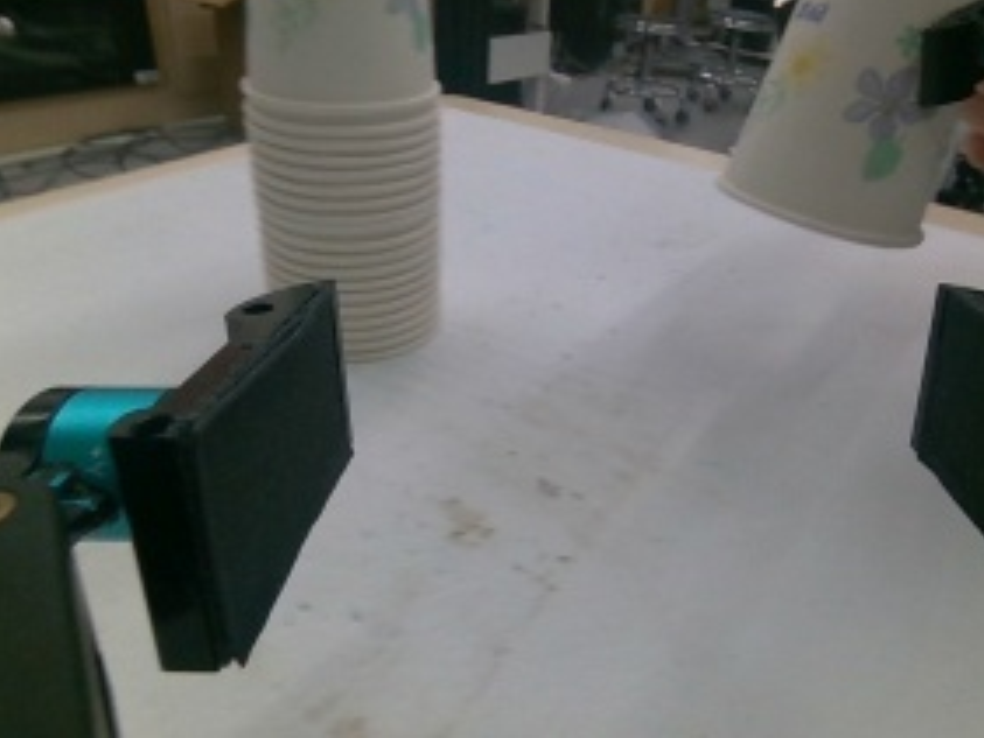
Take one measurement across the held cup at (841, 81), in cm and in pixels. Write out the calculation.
Actual size ≈ 5.8 cm
Edge pixels: (776, 60), (959, 121)
Size in pixels = √((959 - 776)² + (121 - 60)²) = 193 px
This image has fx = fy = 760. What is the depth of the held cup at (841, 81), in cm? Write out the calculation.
Depth = focal length · actual size / size in pixels = 760 · 5.8 / 193 = 22.8 cm
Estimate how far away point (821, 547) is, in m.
0.236
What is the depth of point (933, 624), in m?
0.212
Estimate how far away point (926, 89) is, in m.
0.215
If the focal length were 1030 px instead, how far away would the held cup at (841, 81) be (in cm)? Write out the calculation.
Depth = focal length · actual size / size in pixels = 1030 · 5.8 / 193 = 31.0 cm
